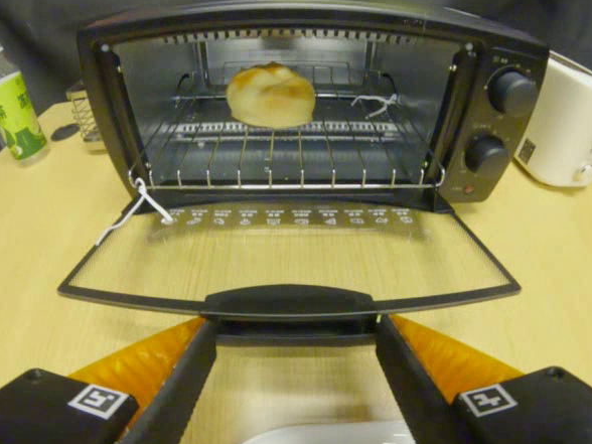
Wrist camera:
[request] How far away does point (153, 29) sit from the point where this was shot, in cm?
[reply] 15.2
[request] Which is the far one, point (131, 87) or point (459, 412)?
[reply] point (131, 87)
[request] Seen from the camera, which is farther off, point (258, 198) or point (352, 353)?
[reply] point (258, 198)
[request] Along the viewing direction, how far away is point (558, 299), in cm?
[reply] 21.7
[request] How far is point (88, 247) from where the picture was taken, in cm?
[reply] 26.2
